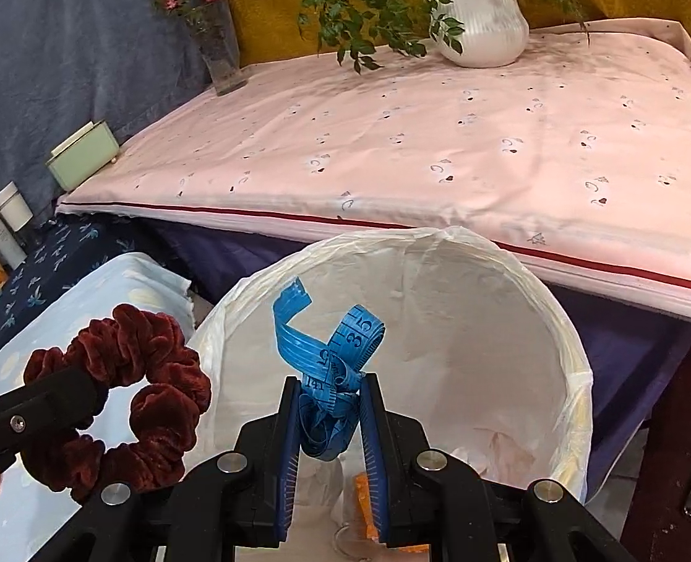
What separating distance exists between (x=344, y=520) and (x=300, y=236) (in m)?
0.252

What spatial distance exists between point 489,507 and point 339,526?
273 mm

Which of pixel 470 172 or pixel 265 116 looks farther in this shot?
pixel 265 116

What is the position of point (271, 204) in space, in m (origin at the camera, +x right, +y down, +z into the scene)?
(-0.067, -0.071, 0.345)

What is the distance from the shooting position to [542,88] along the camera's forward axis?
1.272 feet

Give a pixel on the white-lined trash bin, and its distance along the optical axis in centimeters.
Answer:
(575, 368), 16.3 centimeters

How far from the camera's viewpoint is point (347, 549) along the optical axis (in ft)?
0.878

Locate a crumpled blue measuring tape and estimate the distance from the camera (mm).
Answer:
(327,362), 111 mm

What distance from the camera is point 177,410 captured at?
0.129 m

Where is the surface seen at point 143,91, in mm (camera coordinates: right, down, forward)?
(-612, -589, 958)

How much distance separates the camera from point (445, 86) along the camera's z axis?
465 mm

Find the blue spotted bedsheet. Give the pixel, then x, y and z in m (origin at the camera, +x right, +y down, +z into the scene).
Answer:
(16,366), at (-0.432, 0.108, 0.356)

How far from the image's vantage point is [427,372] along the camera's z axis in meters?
0.351

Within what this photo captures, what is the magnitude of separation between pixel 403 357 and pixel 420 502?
28.8 cm

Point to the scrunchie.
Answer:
(126,387)

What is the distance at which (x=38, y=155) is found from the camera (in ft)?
2.530

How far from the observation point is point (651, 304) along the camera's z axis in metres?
0.178

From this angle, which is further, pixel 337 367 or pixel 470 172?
pixel 470 172

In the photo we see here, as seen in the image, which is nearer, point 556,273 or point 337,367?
point 337,367

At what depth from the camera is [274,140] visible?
478 mm

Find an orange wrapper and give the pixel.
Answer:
[364,504]

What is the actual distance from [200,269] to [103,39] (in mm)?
769
